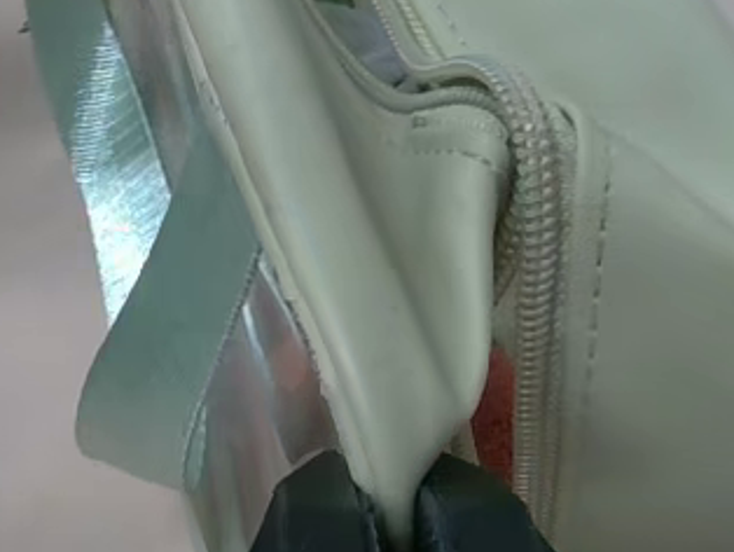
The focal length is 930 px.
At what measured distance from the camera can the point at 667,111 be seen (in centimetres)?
12.2

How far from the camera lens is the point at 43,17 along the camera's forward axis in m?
0.22

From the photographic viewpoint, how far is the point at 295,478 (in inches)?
3.18

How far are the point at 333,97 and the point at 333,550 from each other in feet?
0.16

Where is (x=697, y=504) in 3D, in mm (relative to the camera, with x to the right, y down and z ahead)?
(41, 28, 115)

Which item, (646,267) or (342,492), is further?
(646,267)

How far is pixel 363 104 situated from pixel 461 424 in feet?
0.12

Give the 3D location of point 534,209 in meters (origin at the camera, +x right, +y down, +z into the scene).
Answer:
(0.017, -0.006, 0.096)

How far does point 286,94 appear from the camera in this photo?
95mm

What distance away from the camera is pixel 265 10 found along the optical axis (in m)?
0.10

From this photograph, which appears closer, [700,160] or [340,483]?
[340,483]

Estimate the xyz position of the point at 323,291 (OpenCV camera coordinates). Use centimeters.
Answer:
(-0.4, 0.2, 8.6)

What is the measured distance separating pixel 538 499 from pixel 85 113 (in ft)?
0.49

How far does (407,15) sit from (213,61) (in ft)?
0.09

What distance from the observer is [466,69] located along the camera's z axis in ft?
0.34

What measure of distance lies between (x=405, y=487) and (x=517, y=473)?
30mm

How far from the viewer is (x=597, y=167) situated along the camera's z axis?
98 mm

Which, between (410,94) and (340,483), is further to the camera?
(410,94)

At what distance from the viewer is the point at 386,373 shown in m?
0.08

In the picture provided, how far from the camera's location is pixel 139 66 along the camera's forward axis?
19.7 cm

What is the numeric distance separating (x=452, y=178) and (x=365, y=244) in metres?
0.01
